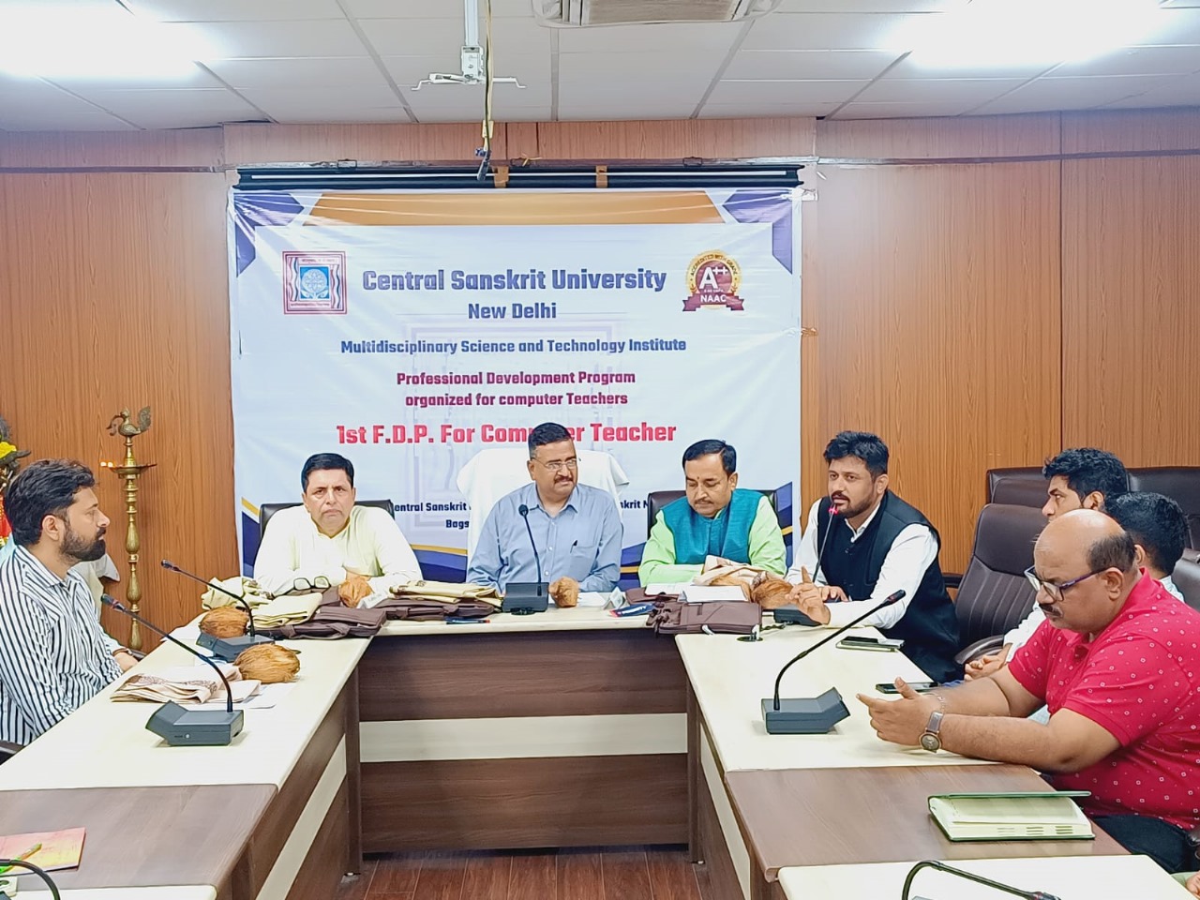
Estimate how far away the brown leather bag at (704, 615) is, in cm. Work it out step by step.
Opposite edges: (648, 618), (762, 618)
Real span across the line of sight: about 33.9 cm
Apparent span = 762 - 648 = 114 px
Focal length: about 1140 px
Distance from the camera = focal length * real span / apparent span = 1140 * 33.9 / 114 = 339.0 cm
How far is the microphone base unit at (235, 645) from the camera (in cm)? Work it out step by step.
Opposite edges: (197, 638), (274, 641)
Real span across the line of sight: about 21.1 cm
Apparent span = sqrt((274 - 197)^2 + (641 - 638)^2) = 77 px
Distance from the camera = focal length * real span / apparent span = 1140 * 21.1 / 77 = 312.4 cm
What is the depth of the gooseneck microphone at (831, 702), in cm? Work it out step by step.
Opposite edges: (897, 590), (809, 734)
Real span across the line of sight: about 35.3 cm
Apparent span = sqrt((897 - 809)^2 + (734 - 590)^2) = 169 px
Distance from the camera = focal length * real span / apparent span = 1140 * 35.3 / 169 = 238.1 cm
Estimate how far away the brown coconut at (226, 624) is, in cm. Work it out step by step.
Opposite edges: (199, 623), (248, 623)
Real span across the line of sight: about 14.1 cm
Apparent span = 248 - 199 = 49 px
Distance from the camera = focal length * real span / apparent span = 1140 * 14.1 / 49 = 328.0 cm
